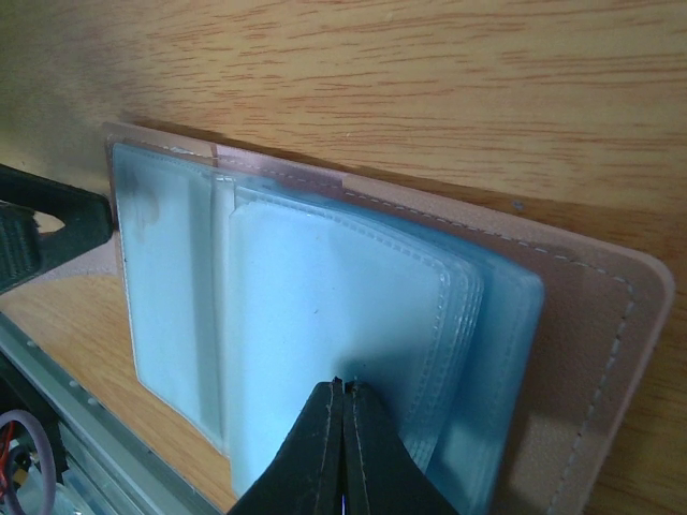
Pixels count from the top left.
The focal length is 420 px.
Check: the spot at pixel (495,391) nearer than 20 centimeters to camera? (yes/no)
Yes
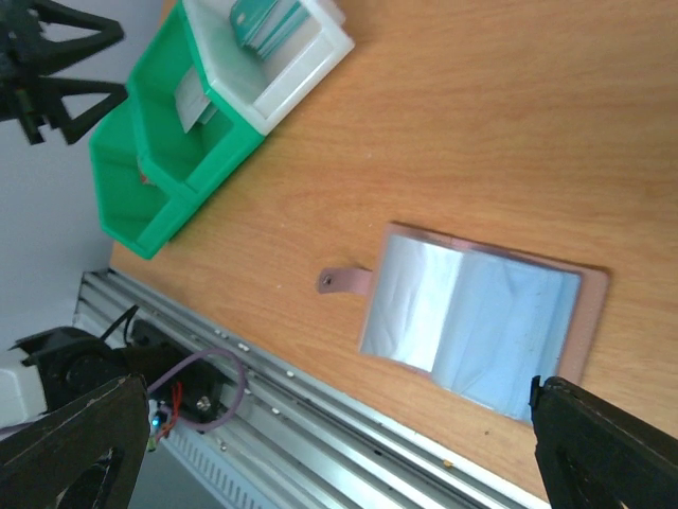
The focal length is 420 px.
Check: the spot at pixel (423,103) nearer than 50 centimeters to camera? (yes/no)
Yes
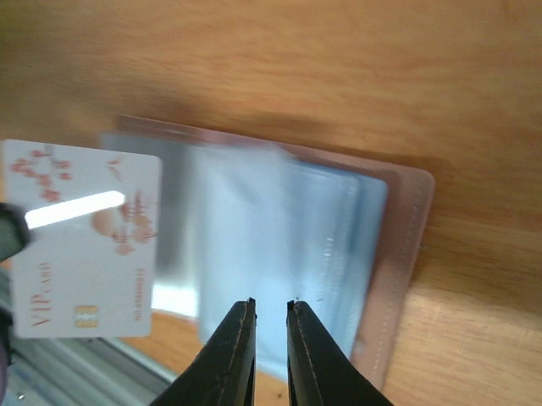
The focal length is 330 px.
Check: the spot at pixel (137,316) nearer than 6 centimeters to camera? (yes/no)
No
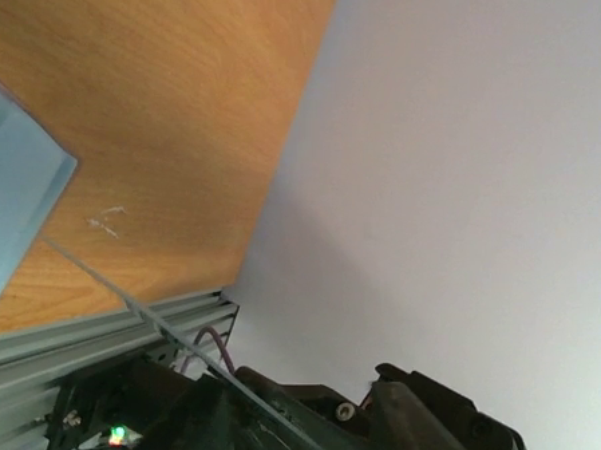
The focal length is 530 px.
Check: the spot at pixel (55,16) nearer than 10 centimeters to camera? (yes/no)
No
